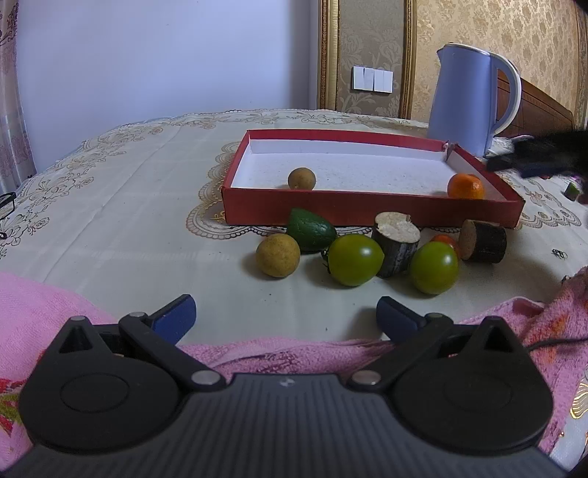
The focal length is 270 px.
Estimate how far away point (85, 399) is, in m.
0.041
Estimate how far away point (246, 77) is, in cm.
85.5
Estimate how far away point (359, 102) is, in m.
0.908
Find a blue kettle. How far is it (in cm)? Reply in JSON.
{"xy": [462, 118], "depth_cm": 42.2}
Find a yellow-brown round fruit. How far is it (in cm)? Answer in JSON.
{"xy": [278, 251], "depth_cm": 16.3}
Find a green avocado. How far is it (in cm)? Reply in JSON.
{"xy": [313, 233], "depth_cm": 18.3}
